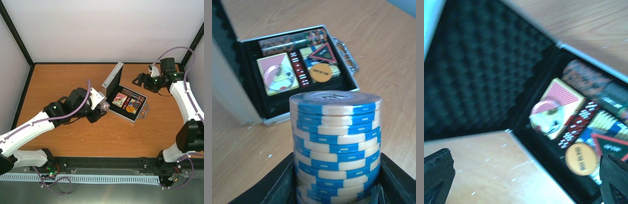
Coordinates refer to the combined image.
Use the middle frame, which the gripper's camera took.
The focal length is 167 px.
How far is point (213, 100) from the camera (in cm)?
34.0
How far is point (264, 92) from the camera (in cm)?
32.9
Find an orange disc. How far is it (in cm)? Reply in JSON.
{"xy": [318, 73], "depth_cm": 36.2}
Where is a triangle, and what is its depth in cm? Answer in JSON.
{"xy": [323, 53], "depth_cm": 38.1}
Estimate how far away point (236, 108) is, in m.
0.228
